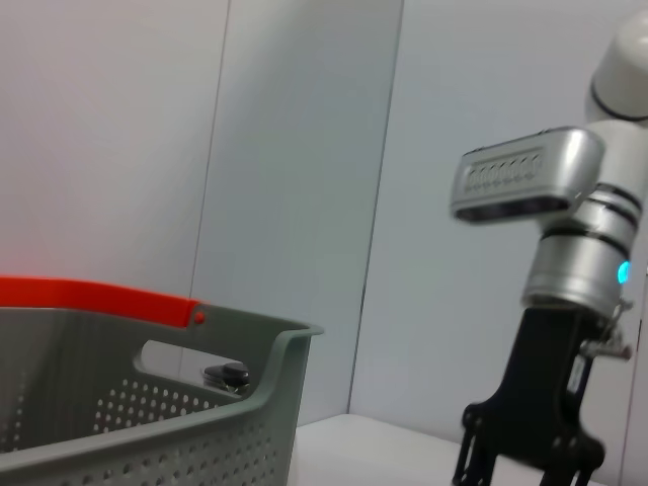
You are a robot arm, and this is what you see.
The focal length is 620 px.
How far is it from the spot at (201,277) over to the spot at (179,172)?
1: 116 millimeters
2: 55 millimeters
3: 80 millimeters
1
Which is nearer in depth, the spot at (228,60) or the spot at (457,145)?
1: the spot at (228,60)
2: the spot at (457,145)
1
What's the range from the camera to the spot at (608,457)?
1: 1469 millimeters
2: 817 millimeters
2
